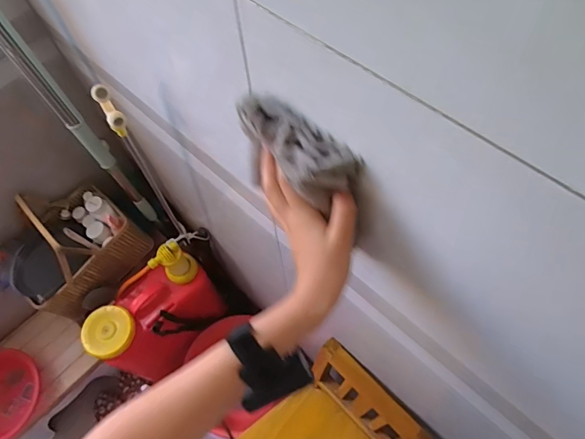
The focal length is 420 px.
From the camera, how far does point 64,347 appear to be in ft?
4.097

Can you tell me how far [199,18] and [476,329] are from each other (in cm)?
91.6

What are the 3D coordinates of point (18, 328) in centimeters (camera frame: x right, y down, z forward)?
(-84.9, 33.8, 128.8)

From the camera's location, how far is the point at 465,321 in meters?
0.977

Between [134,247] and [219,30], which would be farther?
[134,247]

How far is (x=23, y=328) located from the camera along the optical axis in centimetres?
129.8

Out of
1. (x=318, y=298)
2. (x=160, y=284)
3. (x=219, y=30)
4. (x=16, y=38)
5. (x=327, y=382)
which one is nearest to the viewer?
(x=318, y=298)

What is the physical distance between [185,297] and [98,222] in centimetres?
30.6

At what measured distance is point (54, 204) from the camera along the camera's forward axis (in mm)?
1084

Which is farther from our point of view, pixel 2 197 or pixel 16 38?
pixel 2 197

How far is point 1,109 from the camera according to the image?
0.890 metres

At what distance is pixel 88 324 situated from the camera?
1.034 meters

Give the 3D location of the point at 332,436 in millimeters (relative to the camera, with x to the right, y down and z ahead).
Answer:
(95, 519, 992)

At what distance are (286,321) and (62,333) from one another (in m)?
1.176

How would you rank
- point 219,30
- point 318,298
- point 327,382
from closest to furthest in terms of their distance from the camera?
1. point 318,298
2. point 219,30
3. point 327,382

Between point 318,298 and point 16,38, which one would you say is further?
point 16,38

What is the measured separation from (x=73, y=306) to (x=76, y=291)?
57 millimetres

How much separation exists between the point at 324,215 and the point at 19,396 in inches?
47.85

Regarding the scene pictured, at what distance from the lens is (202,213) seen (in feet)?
3.523

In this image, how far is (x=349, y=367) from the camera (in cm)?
83.1

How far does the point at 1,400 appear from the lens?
1.133m

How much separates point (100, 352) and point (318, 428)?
56.1cm

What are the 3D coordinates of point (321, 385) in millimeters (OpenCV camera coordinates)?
(70, 395, 986)
